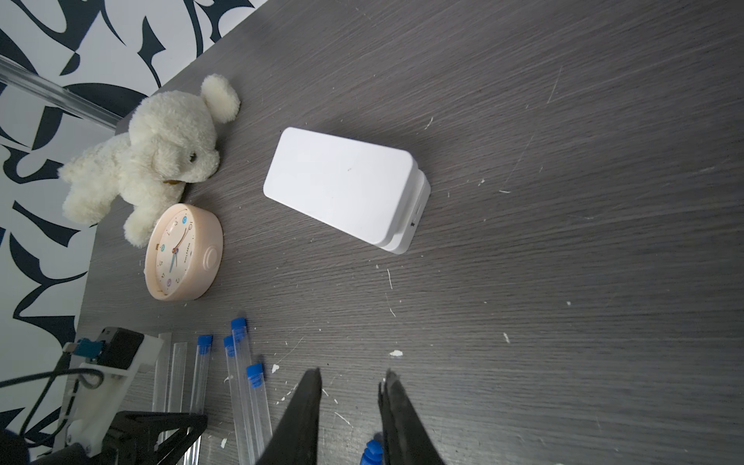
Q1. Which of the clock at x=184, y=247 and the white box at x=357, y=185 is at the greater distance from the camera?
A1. The clock.

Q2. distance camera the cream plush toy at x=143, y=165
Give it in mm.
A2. 310 mm.

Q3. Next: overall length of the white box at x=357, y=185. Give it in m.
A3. 0.146 m.

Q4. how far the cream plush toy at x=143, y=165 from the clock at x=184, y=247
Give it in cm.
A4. 10.2 cm.

